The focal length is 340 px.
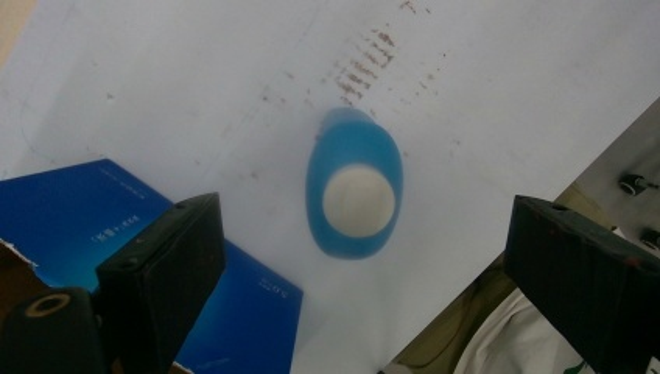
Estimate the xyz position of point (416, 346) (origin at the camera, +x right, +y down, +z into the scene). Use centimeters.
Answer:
(13.0, 23.7, 49.9)

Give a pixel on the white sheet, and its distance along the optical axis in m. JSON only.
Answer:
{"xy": [195, 78], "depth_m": 0.319}

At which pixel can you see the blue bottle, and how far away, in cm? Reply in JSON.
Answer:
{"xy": [354, 195], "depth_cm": 14.6}

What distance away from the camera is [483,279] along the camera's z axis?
1.649 ft

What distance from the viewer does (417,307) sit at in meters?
0.381

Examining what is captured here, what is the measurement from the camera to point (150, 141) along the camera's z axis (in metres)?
0.334

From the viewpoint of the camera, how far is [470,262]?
0.368 metres

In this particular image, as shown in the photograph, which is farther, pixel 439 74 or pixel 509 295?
pixel 509 295

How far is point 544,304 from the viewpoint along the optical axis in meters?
0.082

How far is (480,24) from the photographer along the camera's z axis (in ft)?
1.007

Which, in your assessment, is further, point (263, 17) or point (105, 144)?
point (105, 144)

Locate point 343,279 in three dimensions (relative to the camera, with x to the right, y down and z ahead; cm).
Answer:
(1.6, 10.2, 37.2)

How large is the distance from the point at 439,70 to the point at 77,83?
0.346 metres

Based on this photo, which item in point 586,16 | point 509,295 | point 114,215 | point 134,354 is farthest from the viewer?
point 509,295

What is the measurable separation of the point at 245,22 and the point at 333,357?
1.220ft

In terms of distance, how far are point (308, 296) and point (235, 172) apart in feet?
0.522

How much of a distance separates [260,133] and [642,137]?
113.7 cm

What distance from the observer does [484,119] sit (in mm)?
329

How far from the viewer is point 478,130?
0.332 meters
